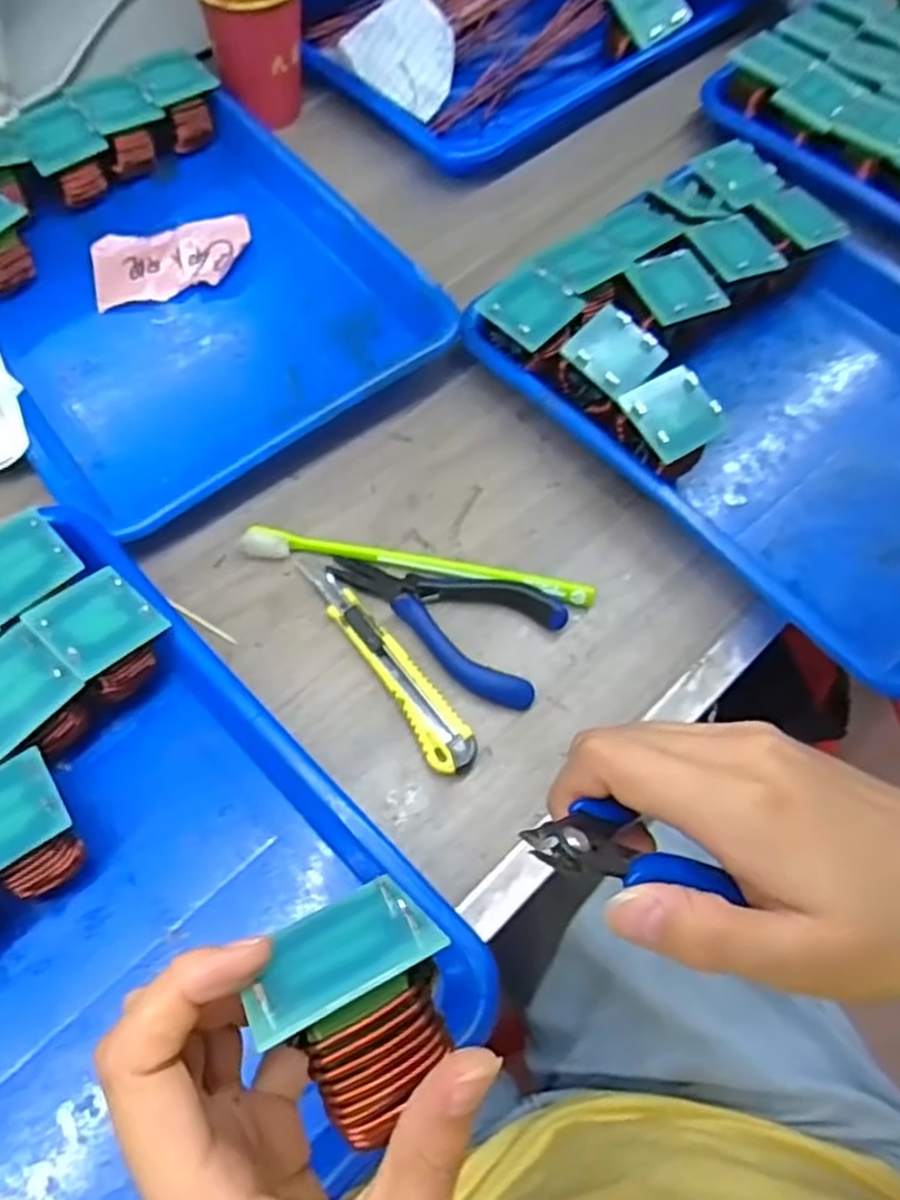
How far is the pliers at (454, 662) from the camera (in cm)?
40.1
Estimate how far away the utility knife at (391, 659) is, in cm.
39.5
